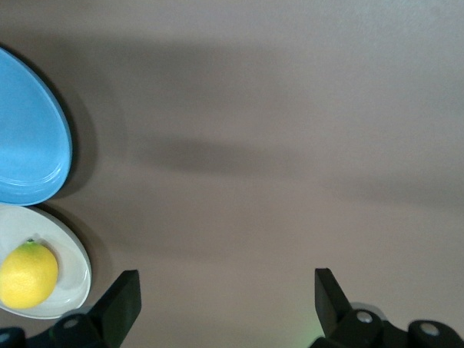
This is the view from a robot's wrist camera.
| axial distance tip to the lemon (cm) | 20 |
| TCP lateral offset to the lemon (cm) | left by 27 |
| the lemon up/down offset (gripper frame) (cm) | down by 10 |
